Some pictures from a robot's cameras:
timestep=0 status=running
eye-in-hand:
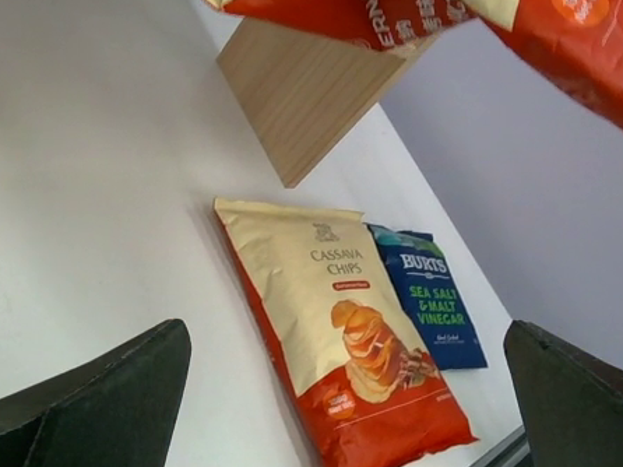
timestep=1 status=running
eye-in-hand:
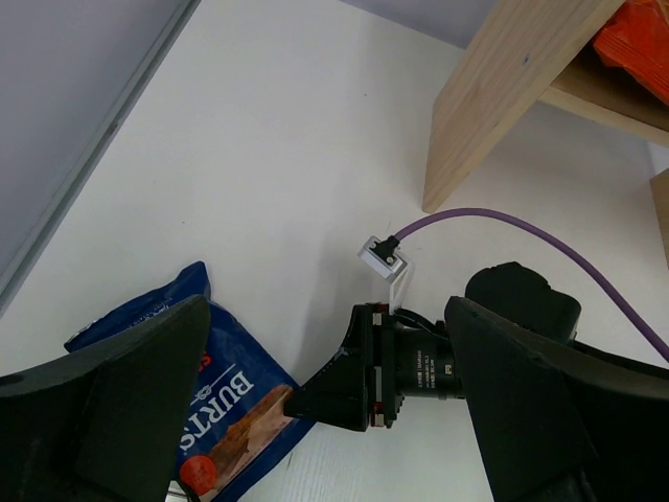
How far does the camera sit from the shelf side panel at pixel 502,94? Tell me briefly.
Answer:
About 37.9 cm from the camera.
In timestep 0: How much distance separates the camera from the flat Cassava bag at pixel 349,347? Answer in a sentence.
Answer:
Its depth is about 46.6 cm.
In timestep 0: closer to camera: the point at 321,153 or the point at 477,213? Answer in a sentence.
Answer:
The closer one is the point at 321,153.
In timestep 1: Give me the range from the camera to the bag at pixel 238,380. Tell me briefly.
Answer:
36.3 cm from the camera.
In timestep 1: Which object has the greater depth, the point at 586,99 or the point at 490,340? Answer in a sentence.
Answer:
The point at 586,99 is more distant.
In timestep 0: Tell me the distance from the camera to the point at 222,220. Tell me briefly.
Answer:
Roughly 50.1 cm from the viewpoint.
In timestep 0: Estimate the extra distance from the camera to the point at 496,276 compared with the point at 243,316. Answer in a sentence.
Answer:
The gap is 41.2 cm.
